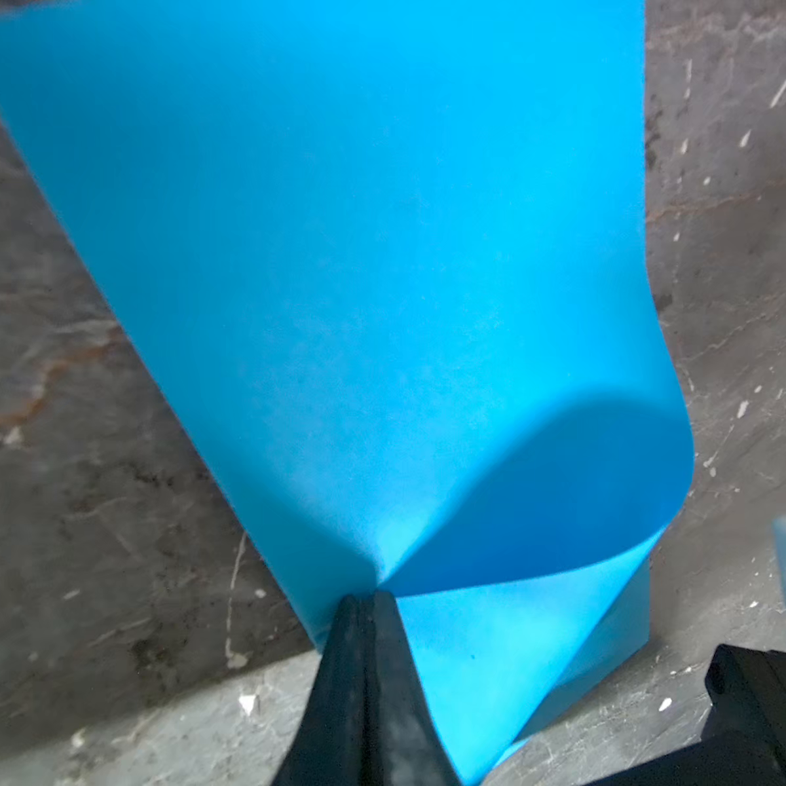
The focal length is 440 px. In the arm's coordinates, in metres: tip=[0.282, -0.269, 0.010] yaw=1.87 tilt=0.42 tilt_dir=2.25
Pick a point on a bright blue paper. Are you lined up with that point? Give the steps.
Bright blue paper: pixel (343, 189)
Spot straight below the gripper: (357, 615)
Offset right in the image: about -0.003 m
Offset up in the image: about 0.082 m
Image right, in the arm's axes = (cos(yaw), sin(yaw)) = (cos(1.87), sin(1.87)) = (-0.295, 0.956)
Image up, in the arm's axes = (-sin(yaw), cos(yaw)) = (-0.956, -0.295)
Move = offset right * image right + offset up * image up = -0.003 * (-0.295, 0.956) + 0.082 * (-0.956, -0.295) = (-0.078, -0.027) m
Target = tip + move = (0.282, -0.269) + (-0.078, -0.027) = (0.204, -0.296) m
Length of the move = sqrt((-0.078)^2 + (-0.027)^2) = 0.083 m
Lined up (within 0.02 m)? 0.083 >= 0.02, so no
